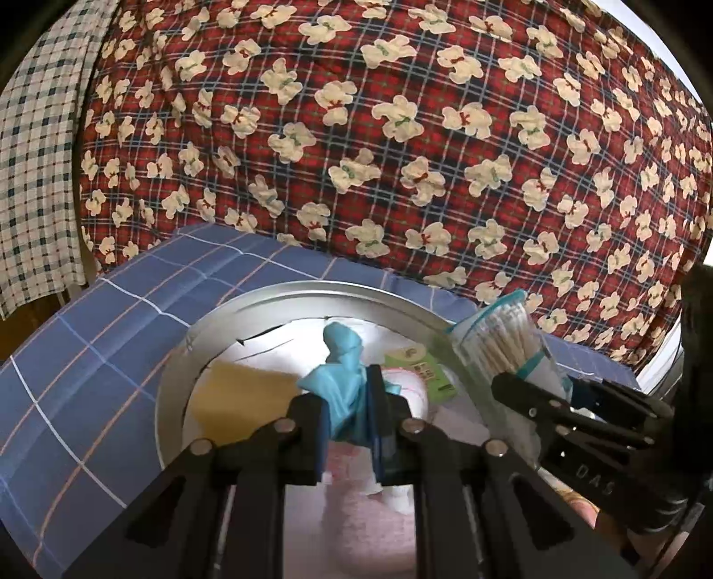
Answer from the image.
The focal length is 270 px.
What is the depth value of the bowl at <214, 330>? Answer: 20.0 cm from the camera.
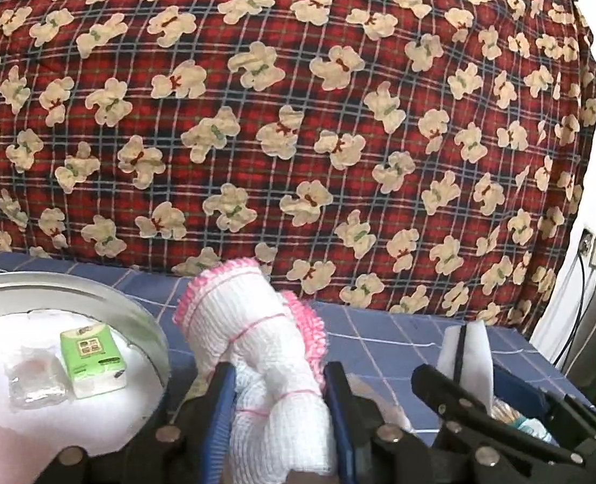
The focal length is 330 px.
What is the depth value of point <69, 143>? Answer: 37.7 cm from the camera.
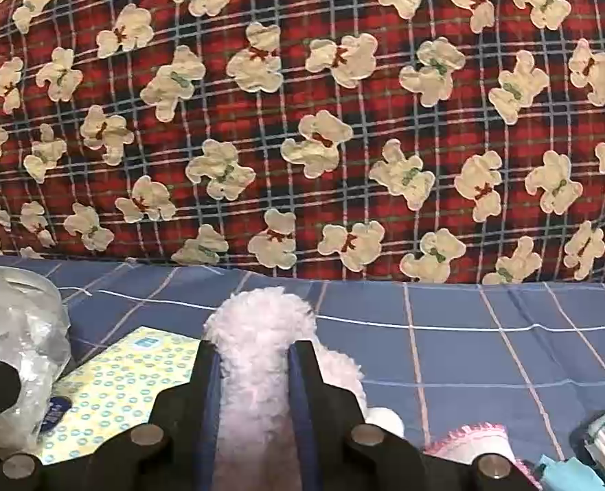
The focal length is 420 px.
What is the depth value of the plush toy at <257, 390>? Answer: 10.8 cm from the camera.
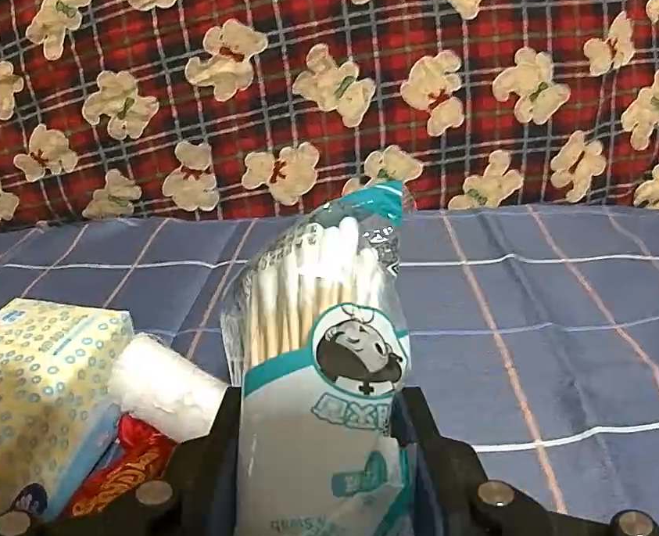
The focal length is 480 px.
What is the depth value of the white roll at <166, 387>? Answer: 17.3 cm from the camera.
